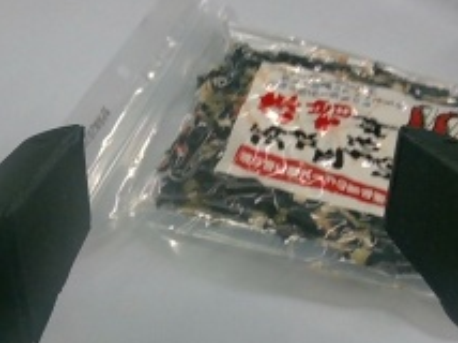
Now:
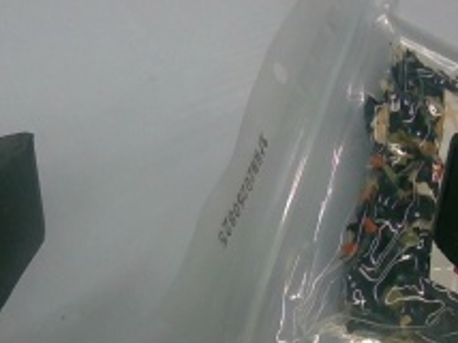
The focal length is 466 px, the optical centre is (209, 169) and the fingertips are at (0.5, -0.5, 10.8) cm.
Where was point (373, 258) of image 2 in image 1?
[180, 167]
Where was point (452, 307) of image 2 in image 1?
[229, 183]
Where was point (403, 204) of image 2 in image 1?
[207, 133]
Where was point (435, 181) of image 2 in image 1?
[236, 116]
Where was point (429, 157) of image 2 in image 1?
[233, 103]
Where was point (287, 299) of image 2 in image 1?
[119, 196]
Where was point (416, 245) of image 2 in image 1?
[213, 155]
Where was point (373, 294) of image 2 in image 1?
[173, 183]
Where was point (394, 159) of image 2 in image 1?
[209, 109]
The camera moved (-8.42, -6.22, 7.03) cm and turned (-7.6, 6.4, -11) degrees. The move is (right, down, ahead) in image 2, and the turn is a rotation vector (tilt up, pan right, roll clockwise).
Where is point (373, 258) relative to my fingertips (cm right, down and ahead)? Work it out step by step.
In image 1: (180, 167)
Lens distortion: small
Without the rotation = (180, 167) rotated by (7.6, -6.4, 11) degrees = (134, 94)
Disparity in x = 134 - 373 = -239 px
Pixels from centre = 134 - 209 = -75 px
Depth = (focal length · move right - pixels from centre · move ahead) / disparity = (466 · (-8.42) - (-75) · 7.03) / (-239) = (-3923.72 - (-527.25)) / (-239) = -3396.47 / (-239) = 14.2 cm
Right of the camera = (x - centre x) · depth / focal length = (373 - 209) · 14.2 / 466 = 5.0 cm
Down from the camera = (y - centre y) · depth / focal length = (258 - 169) · 14.2 / 466 = 2.7 cm
From the fingertips = (right, down, depth) - fingertips = (5.0, 2.7, 14.2) - (0.5, -0.5, 10.8) = (4.5, 3.2, 3.4) cm
Between the fingers? no
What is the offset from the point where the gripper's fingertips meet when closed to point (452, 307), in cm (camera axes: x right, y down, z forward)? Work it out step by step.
In image 1: (229, 183)
Lens distortion: small
Without the rotation = (229, 183) rotated by (7.6, -6.4, 11) degrees = (180, 120)
Disparity in x = 180 - 452 = -272 px
Pixels from centre = 180 - 209 = -29 px
Depth = (focal length · move right - pixels from centre · move ahead) / disparity = (466 · (-8.42) - (-29) · 7.03) / (-272) = (-3923.72 - (-203.87)) / (-272) = -3719.85 / (-272) = 13.7 cm
Right of the camera = (x - centre x) · depth / focal length = (452 - 209) · 13.7 / 466 = 7.1 cm
Down from the camera = (y - centre y) · depth / focal length = (307 - 169) · 13.7 / 466 = 4.1 cm
From the fingertips = (right, down, depth) - fingertips = (7.1, 4.1, 13.7) - (0.5, -0.5, 10.8) = (6.6, 4.6, 2.9) cm
Between the fingers? no
